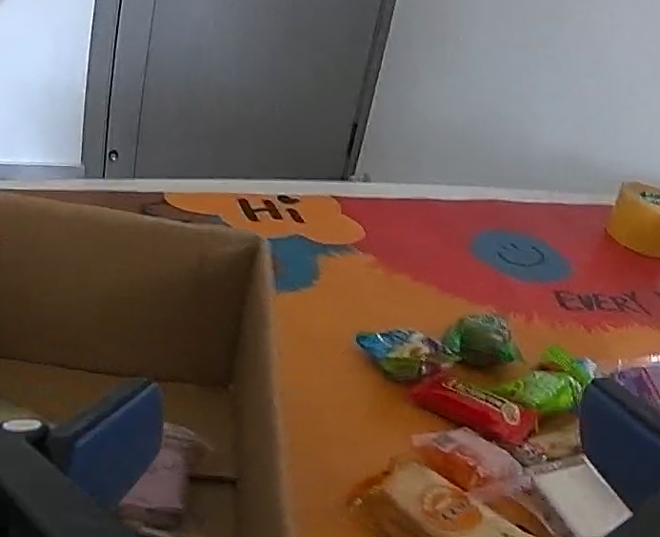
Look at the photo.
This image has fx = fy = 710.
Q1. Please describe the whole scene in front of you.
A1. An open cardboard box stands on the left of a brightly painted orange and red table, with a pinkish packet inside it. On the right is a pile of colourful wrapped snacks, and a roll of yellowish tape sits near the far edge. Behind the table are a grey door and a pale wall.

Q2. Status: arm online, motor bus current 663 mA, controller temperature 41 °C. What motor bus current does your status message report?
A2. 663 mA

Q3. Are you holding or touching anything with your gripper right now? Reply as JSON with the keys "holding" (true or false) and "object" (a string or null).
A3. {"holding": false, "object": null}

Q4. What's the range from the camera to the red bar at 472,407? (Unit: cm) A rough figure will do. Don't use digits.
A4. thirty-nine centimetres

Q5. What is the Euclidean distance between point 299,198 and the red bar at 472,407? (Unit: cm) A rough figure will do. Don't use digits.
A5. twenty-nine centimetres

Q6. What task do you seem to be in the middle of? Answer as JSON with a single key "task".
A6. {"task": "packing wrapped snacks from the table into the cardboard box"}

